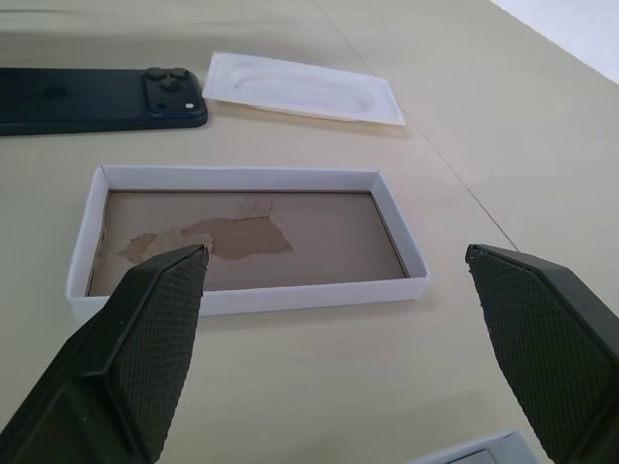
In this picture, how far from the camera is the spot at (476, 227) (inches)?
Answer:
9.9 in.
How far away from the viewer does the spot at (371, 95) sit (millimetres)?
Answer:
356 mm.
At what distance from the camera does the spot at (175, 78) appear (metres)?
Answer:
0.309 m.
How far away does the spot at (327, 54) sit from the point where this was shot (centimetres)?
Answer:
40.6 cm.
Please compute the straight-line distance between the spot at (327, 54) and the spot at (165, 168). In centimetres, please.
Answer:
26.1 cm.
